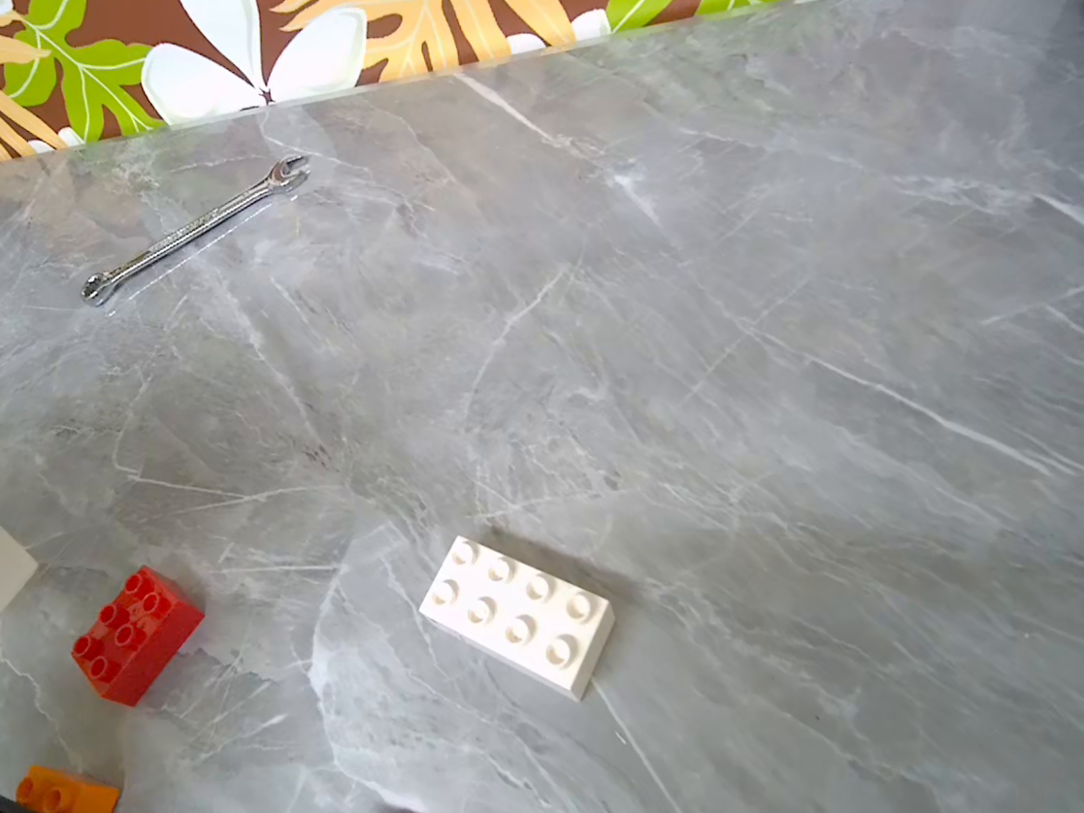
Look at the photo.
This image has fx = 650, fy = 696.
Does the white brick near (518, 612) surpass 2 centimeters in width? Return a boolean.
True
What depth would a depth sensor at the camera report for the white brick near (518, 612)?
23.3 centimeters
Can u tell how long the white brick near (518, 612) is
6.6 centimeters
